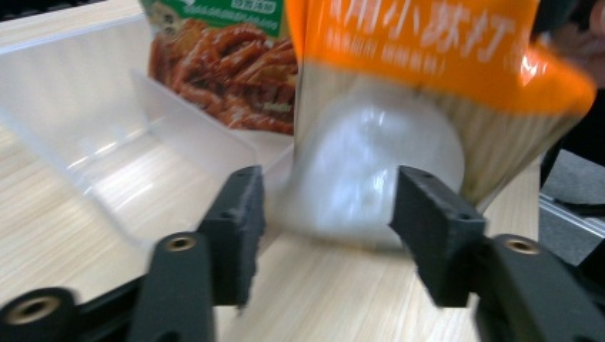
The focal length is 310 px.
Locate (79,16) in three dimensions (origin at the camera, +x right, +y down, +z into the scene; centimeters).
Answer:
(-28.8, -20.0, 39.6)

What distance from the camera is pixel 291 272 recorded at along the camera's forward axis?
8.29 inches

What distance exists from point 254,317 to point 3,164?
218 millimetres

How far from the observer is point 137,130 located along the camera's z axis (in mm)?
271

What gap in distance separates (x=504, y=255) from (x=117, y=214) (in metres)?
0.230

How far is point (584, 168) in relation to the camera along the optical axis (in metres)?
1.445

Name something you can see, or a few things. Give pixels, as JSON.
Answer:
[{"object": "clear plastic container", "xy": [92, 134]}]

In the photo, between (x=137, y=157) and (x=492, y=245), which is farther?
(x=137, y=157)

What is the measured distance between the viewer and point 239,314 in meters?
0.187

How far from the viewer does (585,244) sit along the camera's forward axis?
1.123m

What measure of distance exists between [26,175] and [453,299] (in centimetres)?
28.2

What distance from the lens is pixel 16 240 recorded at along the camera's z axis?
0.635 ft

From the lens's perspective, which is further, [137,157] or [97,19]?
[97,19]

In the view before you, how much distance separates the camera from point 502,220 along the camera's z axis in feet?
0.908

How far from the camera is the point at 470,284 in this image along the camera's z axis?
7.8 centimetres

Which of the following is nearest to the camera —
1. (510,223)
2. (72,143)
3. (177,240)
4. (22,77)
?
(177,240)

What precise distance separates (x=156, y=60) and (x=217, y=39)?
2.22 inches

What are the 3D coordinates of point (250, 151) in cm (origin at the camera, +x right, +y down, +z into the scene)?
(-3.6, -1.3, 21.1)
